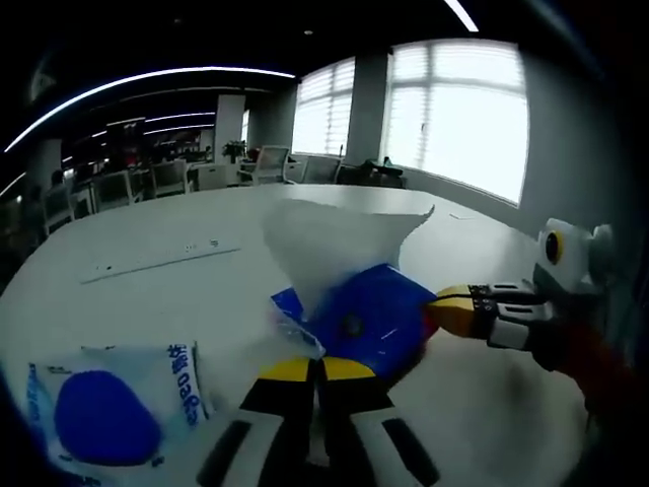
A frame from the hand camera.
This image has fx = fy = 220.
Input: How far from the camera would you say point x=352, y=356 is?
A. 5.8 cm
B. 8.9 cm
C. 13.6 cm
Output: C
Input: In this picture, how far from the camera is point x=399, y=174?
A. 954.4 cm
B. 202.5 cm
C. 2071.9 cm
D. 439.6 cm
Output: B
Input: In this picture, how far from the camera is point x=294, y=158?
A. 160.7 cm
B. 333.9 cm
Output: B
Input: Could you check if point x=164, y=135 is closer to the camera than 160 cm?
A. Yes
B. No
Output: B
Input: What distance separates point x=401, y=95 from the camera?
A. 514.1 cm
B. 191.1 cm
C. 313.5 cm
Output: B
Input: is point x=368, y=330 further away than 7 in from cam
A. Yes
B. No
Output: B
